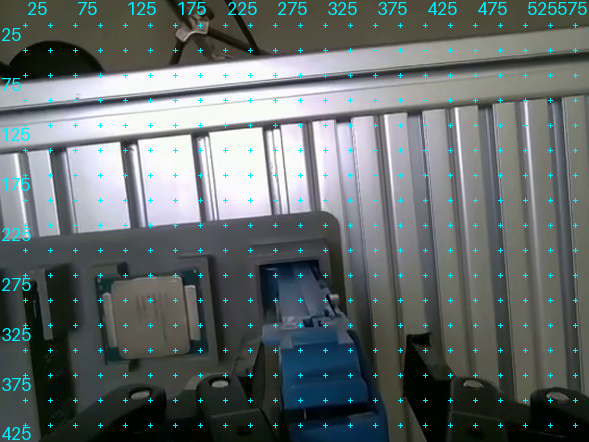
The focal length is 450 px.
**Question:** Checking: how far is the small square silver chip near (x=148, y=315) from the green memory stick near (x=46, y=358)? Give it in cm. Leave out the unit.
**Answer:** 5.6

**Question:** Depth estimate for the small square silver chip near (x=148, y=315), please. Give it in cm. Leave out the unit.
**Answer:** 23.2

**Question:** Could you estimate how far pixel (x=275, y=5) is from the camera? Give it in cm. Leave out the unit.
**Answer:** 104.3

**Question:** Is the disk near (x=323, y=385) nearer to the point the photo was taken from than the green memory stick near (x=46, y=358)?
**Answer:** Yes

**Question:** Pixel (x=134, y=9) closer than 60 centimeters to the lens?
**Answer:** No

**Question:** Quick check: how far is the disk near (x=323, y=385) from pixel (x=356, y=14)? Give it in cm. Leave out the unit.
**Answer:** 107.8

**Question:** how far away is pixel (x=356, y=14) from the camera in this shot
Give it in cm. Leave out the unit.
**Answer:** 104.6

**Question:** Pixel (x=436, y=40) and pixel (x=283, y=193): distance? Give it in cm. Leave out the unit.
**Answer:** 12.1

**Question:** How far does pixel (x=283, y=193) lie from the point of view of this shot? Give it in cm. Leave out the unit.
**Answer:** 24.9

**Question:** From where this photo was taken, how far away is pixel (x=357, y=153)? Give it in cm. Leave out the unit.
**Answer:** 24.9

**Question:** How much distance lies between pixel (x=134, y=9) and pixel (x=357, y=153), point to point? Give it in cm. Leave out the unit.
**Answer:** 101.7

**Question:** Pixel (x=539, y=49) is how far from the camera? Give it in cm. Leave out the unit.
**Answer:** 24.7

